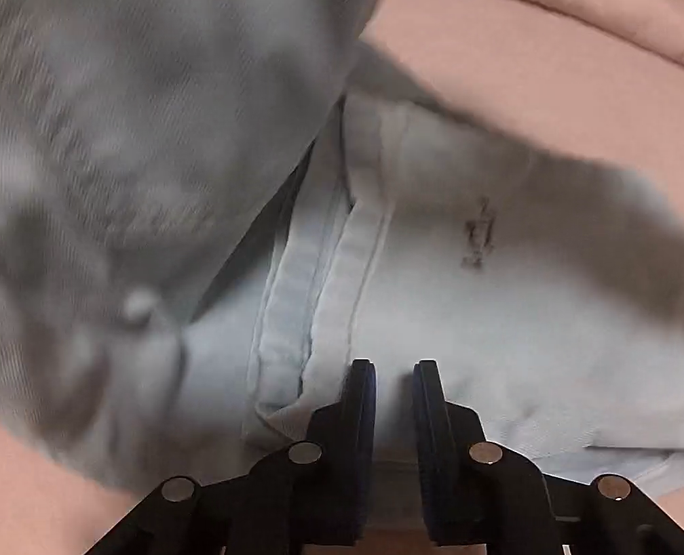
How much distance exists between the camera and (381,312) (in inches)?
5.19

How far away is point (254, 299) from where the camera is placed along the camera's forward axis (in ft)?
0.44

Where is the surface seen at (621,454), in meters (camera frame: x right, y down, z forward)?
(0.097, 0.065, 0.114)

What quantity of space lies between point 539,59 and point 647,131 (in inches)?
4.66

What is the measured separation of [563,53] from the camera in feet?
1.08

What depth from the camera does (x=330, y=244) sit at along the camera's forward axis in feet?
0.47

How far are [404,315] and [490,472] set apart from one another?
6.8cm

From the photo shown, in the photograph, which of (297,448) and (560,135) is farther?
(560,135)

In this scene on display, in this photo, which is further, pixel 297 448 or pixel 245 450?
pixel 245 450

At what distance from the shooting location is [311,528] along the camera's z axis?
2.50 inches

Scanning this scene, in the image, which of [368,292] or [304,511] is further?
[368,292]

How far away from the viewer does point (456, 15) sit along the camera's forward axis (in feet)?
1.08

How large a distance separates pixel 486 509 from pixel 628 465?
0.09 metres

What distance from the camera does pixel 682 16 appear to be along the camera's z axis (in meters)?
0.37

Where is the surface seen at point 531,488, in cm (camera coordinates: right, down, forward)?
(3.3, 3.9, 6.3)

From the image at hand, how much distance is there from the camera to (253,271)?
0.452 ft

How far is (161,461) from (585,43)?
0.52 metres

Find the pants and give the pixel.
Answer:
(79, 128)
